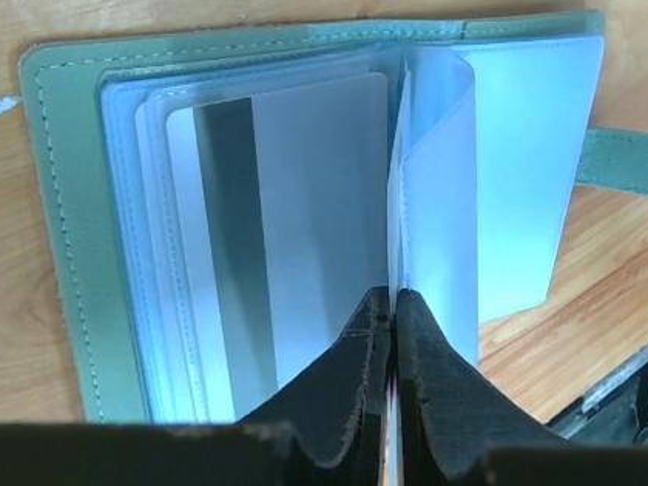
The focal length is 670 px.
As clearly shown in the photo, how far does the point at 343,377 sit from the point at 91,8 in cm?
8.3

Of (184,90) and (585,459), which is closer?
(585,459)

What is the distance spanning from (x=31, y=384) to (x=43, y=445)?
13.0 cm

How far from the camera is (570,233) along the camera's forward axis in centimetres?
24.8

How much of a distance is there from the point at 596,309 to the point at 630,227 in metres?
0.04

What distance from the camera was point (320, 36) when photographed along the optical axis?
0.15 metres

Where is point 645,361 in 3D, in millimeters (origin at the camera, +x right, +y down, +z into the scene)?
(172, 64, 340)

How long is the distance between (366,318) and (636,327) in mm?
246

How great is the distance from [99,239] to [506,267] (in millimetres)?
125

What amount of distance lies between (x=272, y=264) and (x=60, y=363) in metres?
0.05

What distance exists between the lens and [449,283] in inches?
6.84

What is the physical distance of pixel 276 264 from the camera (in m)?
0.16

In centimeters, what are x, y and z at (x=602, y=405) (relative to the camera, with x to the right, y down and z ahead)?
(14.2, 8.3, 32.8)

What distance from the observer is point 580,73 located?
0.19 metres

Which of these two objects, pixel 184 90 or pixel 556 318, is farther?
pixel 556 318

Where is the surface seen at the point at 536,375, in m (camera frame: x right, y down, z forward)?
(0.092, 0.057, 0.280)

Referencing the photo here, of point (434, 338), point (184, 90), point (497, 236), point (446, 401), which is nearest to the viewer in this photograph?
point (446, 401)

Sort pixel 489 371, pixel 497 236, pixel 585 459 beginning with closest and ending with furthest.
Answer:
pixel 585 459, pixel 497 236, pixel 489 371

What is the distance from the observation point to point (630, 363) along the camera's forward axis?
13.01 inches

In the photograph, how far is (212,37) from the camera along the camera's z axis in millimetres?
140

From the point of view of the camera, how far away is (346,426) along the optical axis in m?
0.08

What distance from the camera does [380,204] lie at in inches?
6.85
